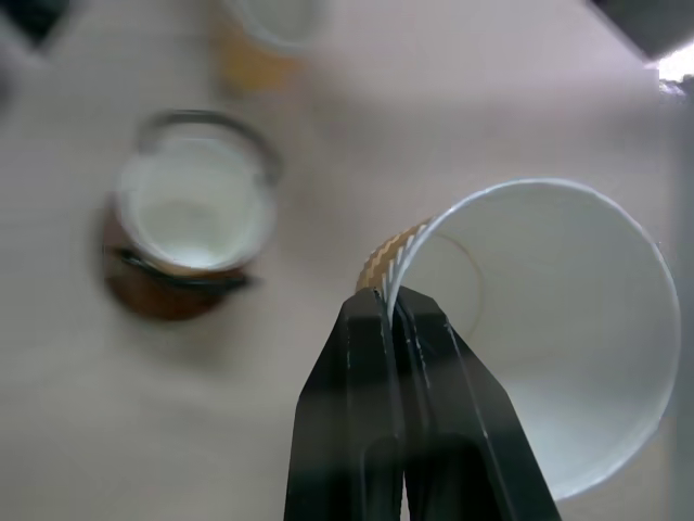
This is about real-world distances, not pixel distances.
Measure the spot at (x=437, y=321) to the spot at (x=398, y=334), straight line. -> Close to 7 mm.
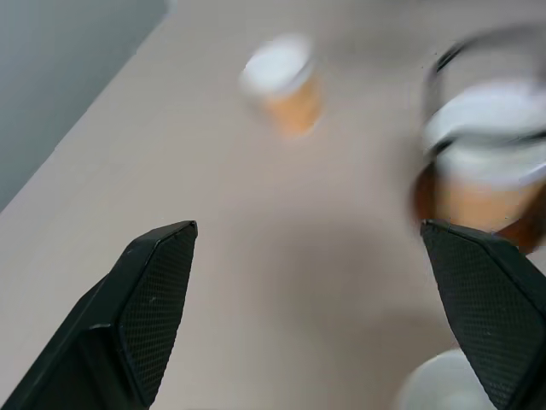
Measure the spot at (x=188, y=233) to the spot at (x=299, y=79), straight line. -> Close to 276 mm.
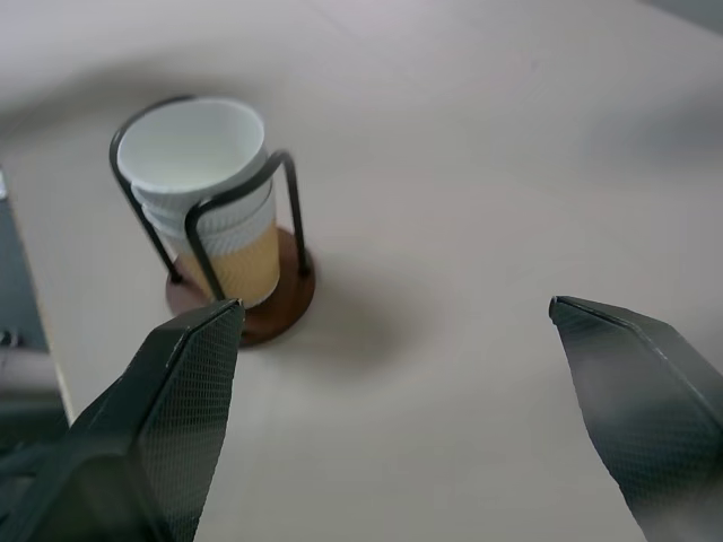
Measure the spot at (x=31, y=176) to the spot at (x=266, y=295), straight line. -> Close to 280 mm.
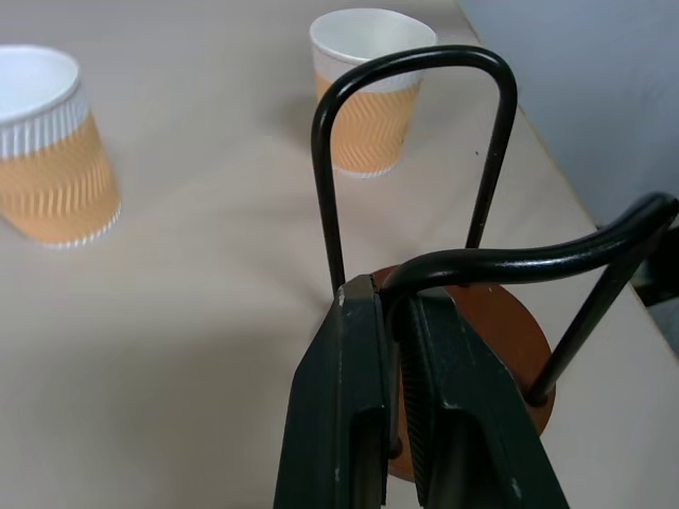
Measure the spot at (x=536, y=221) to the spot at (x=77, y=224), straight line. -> Close to 281 mm.
